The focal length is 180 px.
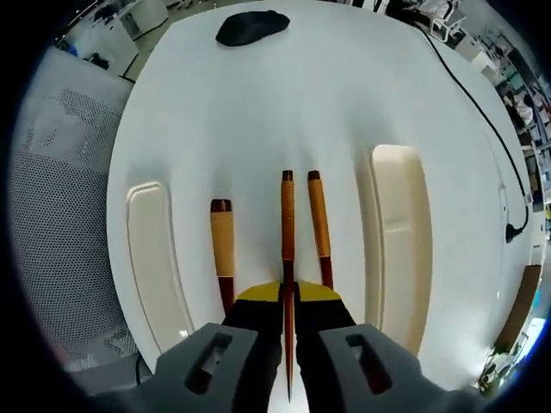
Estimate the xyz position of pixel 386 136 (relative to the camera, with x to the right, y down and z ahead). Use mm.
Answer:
(97, -61, 144)

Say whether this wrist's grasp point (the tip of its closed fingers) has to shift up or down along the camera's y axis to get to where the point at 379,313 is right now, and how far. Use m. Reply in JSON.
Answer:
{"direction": "down", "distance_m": 0.037}

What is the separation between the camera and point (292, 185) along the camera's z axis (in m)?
0.129

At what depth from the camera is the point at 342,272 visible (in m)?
0.126

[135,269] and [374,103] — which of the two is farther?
[374,103]

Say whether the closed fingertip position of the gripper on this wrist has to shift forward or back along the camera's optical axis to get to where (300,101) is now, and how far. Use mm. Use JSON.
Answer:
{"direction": "forward", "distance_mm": 19}

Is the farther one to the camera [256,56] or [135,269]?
[256,56]

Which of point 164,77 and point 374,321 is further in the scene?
point 164,77

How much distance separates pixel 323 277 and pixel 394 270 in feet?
0.205

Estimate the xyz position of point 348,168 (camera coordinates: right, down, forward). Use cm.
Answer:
(5.2, -2.7, 13.8)

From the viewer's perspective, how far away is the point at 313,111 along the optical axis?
5.73 inches

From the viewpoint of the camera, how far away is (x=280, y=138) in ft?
0.462

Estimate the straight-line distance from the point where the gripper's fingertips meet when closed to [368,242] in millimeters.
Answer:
59

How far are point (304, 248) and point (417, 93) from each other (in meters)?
0.241

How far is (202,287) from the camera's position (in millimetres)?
122

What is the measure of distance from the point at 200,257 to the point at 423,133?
24.9 centimetres

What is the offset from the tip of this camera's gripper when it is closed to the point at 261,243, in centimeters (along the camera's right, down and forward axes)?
(-2.7, -2.5, 0.1)

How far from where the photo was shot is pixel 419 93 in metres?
0.158

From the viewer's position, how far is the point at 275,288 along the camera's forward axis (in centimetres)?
9.7

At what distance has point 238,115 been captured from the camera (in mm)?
144

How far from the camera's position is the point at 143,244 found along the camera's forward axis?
0.124 metres

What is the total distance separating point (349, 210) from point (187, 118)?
0.549ft

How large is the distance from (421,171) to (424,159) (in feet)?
0.147

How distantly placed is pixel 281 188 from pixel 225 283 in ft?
0.270

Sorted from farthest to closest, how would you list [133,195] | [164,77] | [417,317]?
[164,77], [133,195], [417,317]

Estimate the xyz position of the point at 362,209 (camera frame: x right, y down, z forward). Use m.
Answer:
(0.061, 0.006, 0.133)

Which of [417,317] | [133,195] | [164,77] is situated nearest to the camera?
[417,317]
